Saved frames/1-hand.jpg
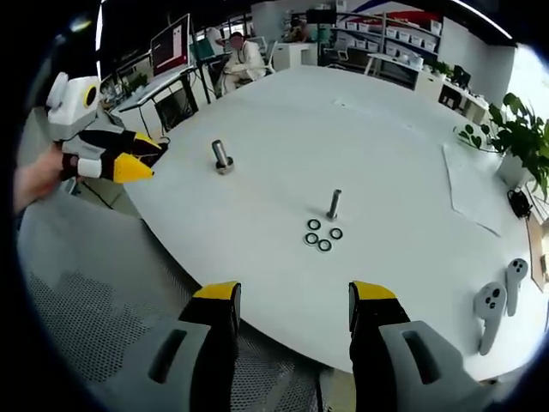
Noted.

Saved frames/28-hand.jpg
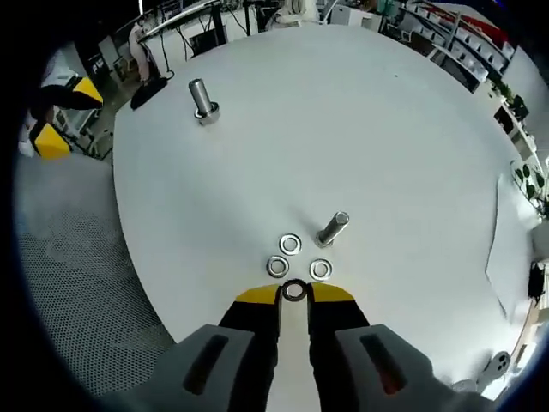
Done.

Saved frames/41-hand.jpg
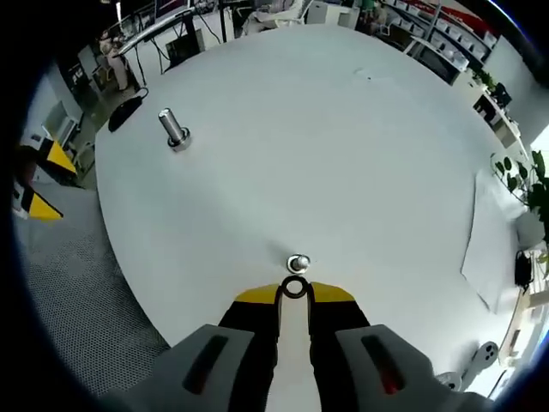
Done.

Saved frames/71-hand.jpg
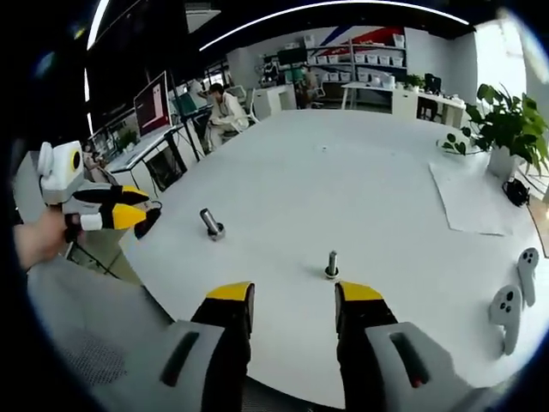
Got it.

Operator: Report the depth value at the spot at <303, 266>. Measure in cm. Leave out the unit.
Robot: 27
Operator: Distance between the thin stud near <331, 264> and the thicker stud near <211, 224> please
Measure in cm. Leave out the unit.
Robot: 22
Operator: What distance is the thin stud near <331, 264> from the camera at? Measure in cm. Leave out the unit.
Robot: 22
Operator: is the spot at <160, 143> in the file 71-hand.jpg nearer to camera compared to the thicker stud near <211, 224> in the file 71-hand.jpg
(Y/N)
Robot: N.
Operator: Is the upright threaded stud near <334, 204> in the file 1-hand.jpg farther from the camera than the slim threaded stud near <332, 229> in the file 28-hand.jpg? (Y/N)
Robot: Y.
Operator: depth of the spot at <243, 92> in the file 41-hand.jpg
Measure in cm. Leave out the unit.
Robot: 27
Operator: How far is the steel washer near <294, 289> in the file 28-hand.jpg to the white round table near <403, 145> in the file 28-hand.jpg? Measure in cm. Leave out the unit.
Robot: 22
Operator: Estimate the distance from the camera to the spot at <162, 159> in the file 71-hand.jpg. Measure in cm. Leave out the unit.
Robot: 205
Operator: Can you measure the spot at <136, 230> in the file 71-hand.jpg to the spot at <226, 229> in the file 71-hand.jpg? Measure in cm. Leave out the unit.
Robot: 32
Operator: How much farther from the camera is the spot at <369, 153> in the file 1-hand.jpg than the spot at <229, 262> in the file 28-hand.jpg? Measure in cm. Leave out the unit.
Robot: 20
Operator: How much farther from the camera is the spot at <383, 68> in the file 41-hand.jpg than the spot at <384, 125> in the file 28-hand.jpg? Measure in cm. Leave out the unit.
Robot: 14
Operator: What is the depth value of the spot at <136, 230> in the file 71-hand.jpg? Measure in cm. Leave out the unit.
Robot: 38
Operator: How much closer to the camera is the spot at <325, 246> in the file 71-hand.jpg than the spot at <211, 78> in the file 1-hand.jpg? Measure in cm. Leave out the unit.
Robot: 185
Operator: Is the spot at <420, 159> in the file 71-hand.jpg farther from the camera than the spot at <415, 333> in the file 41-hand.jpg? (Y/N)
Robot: Y.
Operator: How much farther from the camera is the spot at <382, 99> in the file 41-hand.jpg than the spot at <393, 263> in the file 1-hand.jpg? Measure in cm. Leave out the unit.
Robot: 7
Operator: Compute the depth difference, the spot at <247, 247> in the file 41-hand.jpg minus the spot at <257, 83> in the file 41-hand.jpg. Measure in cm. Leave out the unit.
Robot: -11
